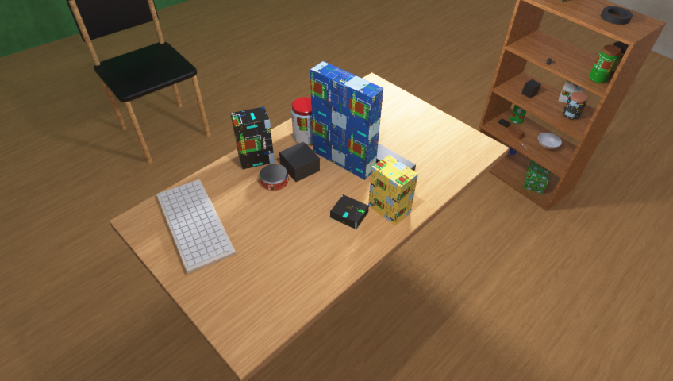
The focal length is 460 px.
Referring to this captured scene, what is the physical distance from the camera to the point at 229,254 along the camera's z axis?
3.934 ft

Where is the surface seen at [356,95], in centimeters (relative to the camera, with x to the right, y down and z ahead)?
(5.3, -24.8, 121.4)

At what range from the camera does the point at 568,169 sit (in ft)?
7.402

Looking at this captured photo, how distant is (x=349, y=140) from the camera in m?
1.340

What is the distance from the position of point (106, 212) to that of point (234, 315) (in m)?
1.666

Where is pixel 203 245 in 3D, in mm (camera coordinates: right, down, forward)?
(-346, 144, 1210)

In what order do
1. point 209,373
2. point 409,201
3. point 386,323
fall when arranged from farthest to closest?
point 386,323, point 209,373, point 409,201

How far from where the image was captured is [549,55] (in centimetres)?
215.5

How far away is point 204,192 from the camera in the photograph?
1343mm

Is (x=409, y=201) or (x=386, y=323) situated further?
(x=386, y=323)

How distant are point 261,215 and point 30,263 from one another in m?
1.572

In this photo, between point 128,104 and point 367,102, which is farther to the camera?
point 128,104

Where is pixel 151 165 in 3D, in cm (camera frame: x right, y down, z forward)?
(-107.1, -14.5, 268.4)

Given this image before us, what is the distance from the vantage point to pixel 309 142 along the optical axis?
1501 mm

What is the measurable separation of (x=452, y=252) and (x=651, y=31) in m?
1.235

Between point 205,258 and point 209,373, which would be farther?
point 209,373

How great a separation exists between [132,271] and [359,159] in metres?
1.405

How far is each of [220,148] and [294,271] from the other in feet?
5.826

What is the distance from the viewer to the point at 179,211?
1290 mm

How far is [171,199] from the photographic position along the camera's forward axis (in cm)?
132.1

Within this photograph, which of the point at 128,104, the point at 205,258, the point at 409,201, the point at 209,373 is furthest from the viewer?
the point at 128,104

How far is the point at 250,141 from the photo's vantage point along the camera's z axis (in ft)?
4.468

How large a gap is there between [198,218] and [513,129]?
1.843 m
